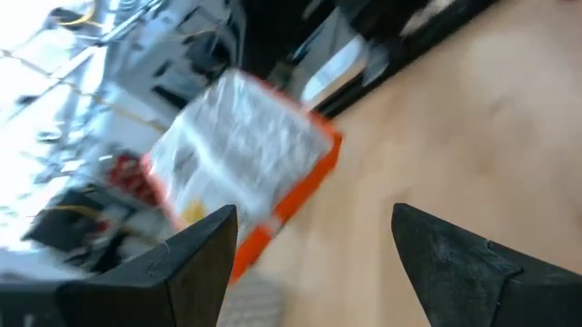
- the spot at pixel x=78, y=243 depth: 97.4 inches
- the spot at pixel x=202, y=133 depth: 8.1 inches
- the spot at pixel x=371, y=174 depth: 18.0 inches
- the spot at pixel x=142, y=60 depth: 176.5 inches
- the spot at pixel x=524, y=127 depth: 11.9 inches
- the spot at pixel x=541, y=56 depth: 13.2 inches
